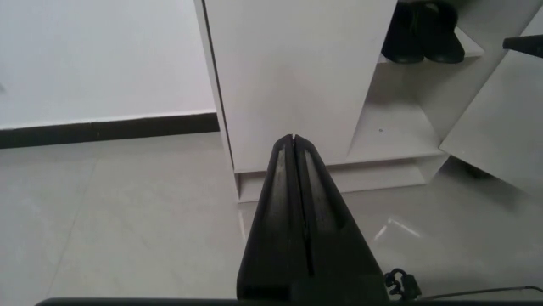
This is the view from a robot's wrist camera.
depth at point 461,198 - 61.5 cm
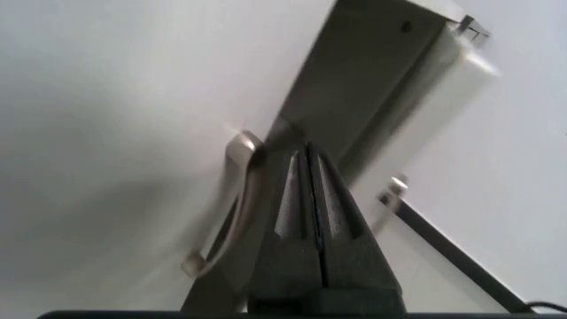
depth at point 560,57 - 57.0 cm
